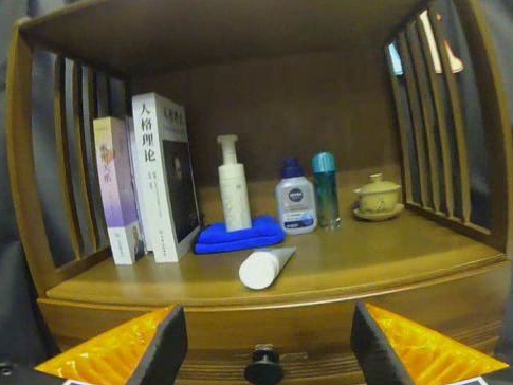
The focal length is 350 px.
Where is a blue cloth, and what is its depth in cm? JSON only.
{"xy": [216, 241], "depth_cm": 49.6}
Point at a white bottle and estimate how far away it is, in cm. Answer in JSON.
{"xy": [230, 170], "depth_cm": 55.7}
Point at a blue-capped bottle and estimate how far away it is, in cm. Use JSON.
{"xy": [324, 162], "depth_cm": 55.5}
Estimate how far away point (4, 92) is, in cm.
79.0
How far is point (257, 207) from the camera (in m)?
0.67
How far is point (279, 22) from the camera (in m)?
0.47
